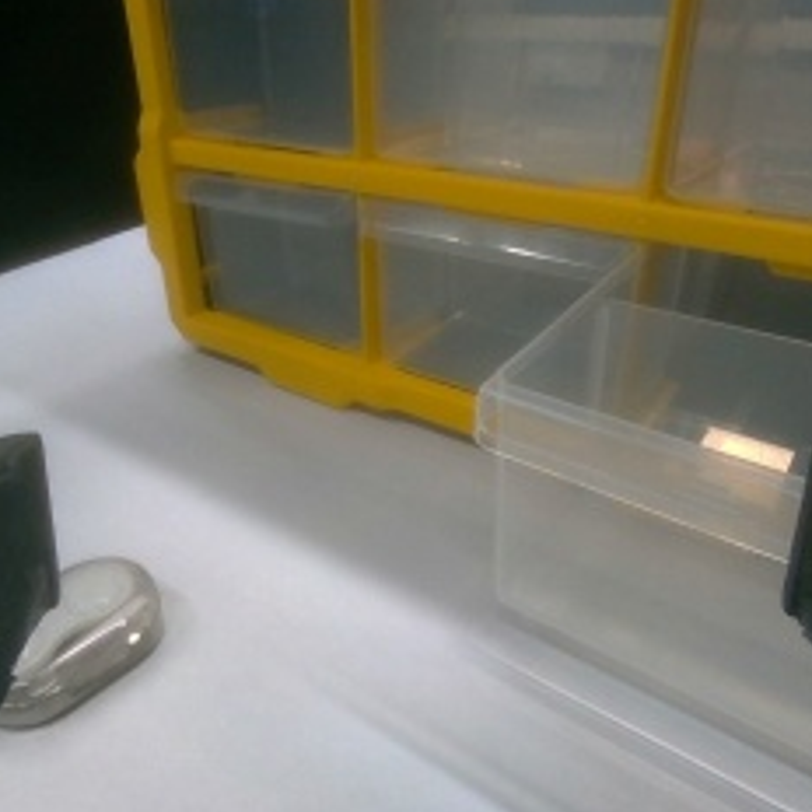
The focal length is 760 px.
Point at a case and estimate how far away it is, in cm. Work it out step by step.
Position in the image: (82, 638)
Edges: (53, 719), (134, 564)
Apparent size = sqrt((134 - 53)^2 + (719 - 564)^2) = 175 px
True size ≈ 5.4 cm
Distance = focal length * true size / apparent size = 760 * 5.4 / 175 = 23.5 cm
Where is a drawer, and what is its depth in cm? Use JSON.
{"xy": [726, 495], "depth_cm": 15.2}
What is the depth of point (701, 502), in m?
0.156
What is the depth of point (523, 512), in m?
0.208
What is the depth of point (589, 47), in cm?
25.0
